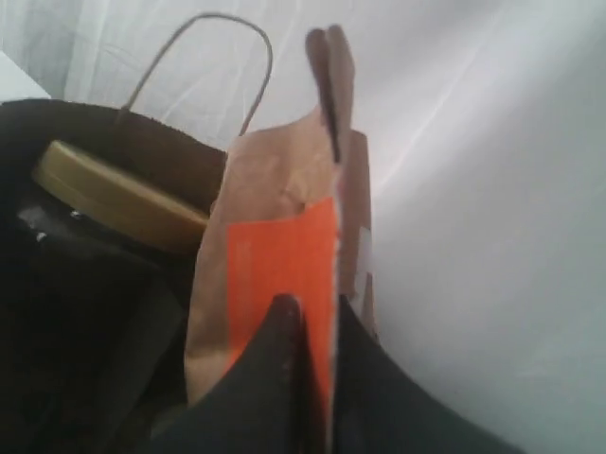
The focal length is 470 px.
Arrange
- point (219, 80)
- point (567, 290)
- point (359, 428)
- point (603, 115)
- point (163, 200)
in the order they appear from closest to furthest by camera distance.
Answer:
point (359, 428), point (163, 200), point (603, 115), point (567, 290), point (219, 80)

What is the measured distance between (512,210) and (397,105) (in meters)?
0.165

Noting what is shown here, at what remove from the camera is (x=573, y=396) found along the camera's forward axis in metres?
0.505

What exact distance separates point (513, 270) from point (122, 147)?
1.355 ft

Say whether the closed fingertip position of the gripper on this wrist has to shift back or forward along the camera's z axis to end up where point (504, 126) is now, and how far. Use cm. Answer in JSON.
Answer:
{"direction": "forward", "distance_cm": 33.9}

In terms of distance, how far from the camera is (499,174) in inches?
18.60

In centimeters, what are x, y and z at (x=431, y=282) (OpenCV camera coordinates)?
(15.1, 8.8, 54.5)

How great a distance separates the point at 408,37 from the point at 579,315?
0.336m

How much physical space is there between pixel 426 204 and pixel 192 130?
39.2cm

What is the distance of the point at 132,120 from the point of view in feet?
0.825

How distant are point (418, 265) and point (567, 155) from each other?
194 mm

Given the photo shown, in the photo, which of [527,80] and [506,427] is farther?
[506,427]

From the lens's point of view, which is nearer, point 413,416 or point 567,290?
point 413,416

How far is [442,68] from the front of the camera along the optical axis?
1.588 ft

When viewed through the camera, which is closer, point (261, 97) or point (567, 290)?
point (567, 290)

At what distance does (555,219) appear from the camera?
45.8cm

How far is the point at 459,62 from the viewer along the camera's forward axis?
47.3cm

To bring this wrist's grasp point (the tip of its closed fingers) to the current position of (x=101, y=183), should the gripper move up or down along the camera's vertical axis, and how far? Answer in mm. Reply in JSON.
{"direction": "up", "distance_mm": 44}

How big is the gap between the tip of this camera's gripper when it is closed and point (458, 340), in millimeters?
484

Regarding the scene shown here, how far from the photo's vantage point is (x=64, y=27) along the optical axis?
841 millimetres

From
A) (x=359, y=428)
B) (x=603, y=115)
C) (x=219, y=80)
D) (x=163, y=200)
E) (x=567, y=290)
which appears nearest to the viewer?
(x=359, y=428)

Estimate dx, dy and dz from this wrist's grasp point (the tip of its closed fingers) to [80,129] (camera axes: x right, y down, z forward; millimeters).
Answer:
(-113, -73, 117)

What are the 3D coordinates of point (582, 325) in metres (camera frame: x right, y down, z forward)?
(0.285, 0.121, 0.478)

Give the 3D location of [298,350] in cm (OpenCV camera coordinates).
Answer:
(-0.1, 2.9, 9.3)

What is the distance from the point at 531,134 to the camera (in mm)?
448

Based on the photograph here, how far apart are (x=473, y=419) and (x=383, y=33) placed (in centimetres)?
47.1

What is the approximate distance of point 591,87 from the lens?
415 mm
